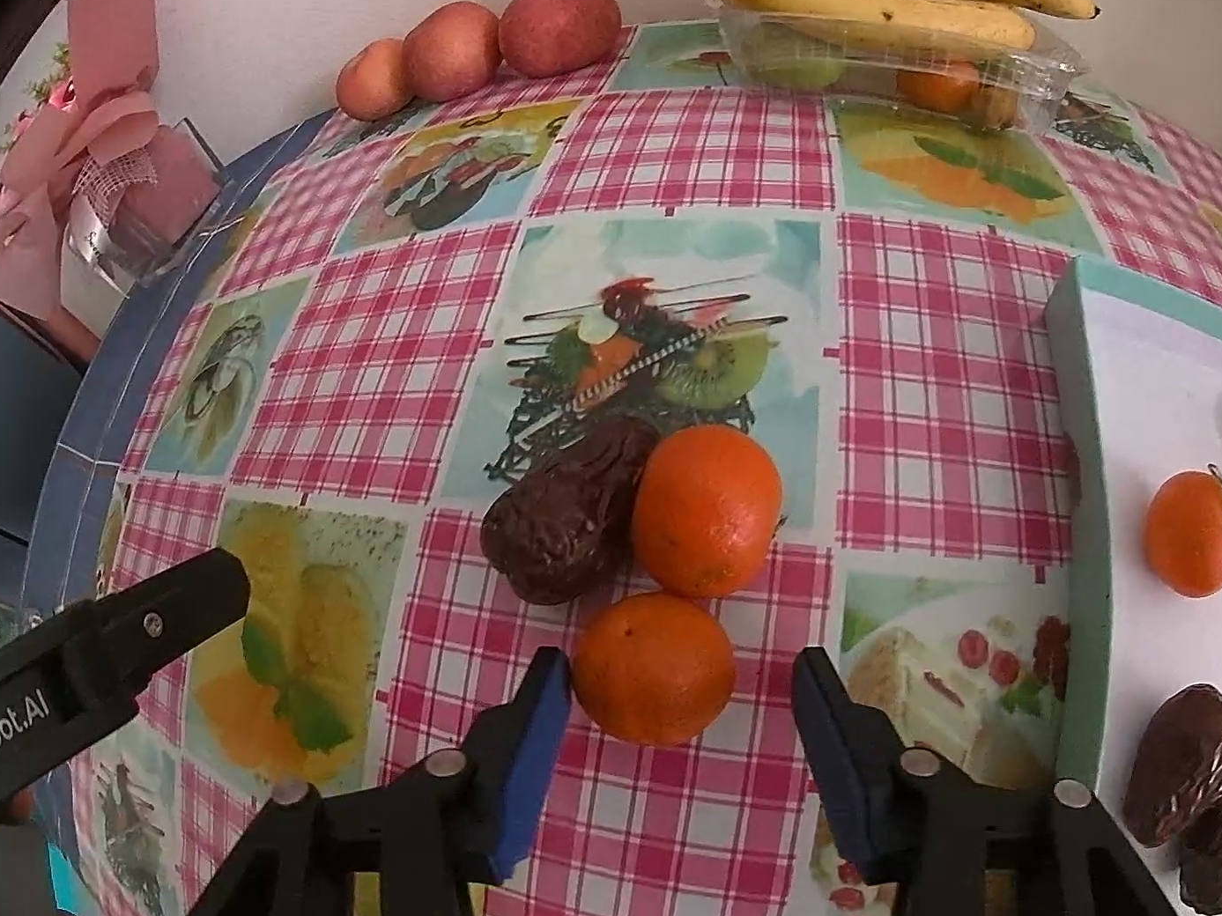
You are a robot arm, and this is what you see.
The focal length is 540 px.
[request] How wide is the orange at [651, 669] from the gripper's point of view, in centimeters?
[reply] About 3.4 cm across.
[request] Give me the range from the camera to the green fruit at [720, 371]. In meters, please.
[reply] Depth: 0.157 m.
